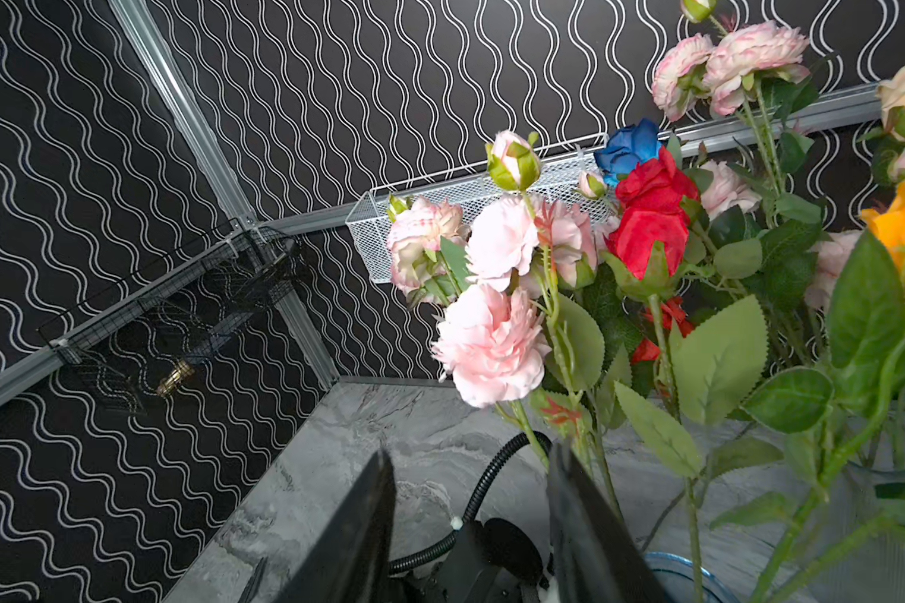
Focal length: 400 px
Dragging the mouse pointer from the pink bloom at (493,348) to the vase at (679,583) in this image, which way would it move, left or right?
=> Right
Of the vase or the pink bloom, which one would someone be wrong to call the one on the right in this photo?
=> The pink bloom
